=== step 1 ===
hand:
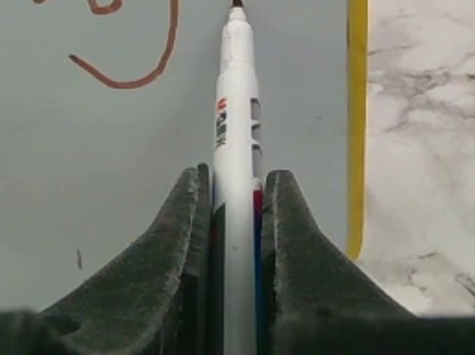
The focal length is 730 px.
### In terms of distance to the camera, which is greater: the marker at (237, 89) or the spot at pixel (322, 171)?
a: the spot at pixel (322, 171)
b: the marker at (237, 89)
a

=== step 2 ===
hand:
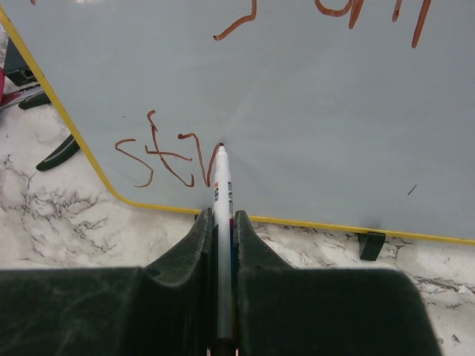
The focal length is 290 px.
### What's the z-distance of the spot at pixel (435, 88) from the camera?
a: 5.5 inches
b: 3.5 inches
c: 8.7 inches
a

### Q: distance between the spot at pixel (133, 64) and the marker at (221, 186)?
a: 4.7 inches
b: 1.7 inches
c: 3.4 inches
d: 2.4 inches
c

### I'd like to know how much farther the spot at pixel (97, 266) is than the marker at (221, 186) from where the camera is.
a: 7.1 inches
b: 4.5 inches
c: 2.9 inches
b

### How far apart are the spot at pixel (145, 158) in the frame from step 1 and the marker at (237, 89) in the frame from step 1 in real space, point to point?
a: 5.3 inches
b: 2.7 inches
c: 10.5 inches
b

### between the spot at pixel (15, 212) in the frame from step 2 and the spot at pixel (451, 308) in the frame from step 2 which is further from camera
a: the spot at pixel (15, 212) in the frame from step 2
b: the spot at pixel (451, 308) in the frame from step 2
a

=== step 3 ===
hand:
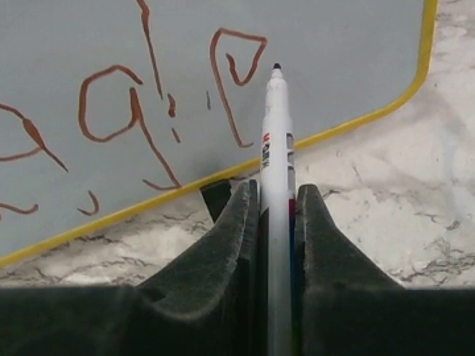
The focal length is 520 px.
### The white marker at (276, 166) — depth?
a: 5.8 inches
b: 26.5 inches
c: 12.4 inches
a

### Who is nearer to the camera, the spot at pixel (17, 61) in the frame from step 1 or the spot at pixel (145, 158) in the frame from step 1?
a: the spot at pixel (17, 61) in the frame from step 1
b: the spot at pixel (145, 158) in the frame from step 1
a

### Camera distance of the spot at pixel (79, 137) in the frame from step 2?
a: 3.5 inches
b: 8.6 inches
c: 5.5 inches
b

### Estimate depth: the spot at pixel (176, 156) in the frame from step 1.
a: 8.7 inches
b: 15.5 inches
a

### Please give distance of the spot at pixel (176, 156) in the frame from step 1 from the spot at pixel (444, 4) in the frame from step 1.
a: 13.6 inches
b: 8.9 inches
b

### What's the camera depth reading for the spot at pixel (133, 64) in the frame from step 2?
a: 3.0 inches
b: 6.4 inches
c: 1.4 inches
b

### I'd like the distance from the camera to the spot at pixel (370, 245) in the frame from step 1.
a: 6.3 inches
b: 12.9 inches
b

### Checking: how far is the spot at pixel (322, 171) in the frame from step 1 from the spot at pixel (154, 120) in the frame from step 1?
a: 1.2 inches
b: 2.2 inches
b

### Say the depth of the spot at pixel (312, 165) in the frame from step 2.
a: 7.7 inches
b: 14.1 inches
a

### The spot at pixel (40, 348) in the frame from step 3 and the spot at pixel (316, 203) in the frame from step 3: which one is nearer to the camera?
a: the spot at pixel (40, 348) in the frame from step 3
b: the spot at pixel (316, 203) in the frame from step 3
a

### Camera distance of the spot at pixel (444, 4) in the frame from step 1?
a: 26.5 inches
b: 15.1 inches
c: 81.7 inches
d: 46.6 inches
b

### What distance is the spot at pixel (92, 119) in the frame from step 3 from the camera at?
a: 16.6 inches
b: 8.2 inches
b

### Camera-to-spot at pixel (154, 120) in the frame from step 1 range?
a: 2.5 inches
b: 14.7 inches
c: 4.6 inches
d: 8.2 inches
d

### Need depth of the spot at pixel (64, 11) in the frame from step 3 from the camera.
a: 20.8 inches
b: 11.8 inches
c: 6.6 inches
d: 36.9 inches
c

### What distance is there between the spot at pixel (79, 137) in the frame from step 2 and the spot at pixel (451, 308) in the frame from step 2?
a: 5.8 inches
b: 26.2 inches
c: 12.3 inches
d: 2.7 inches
c

